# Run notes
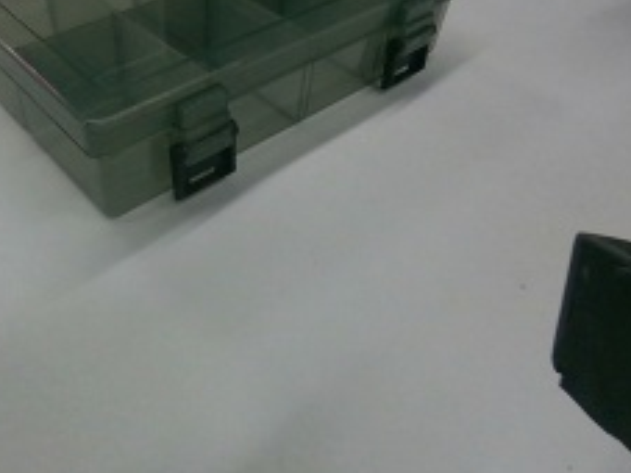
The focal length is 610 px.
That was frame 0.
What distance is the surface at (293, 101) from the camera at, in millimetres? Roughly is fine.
245 millimeters
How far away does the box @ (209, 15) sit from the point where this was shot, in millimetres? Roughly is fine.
262 millimeters
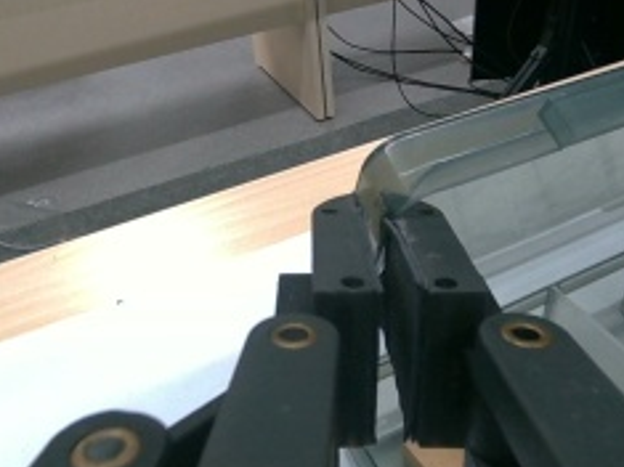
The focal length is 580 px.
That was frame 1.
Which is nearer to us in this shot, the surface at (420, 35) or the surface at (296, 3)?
The surface at (296, 3)
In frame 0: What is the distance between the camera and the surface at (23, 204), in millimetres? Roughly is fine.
211 millimeters
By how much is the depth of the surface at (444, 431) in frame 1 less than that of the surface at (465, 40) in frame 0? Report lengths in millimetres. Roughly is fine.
253 millimeters
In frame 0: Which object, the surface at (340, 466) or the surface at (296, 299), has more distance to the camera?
The surface at (296, 299)
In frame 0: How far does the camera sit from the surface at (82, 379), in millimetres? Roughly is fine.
169 millimeters
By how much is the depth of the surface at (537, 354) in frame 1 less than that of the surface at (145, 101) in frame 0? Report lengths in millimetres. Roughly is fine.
122 millimeters
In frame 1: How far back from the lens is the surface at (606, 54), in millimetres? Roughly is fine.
1323 millimeters
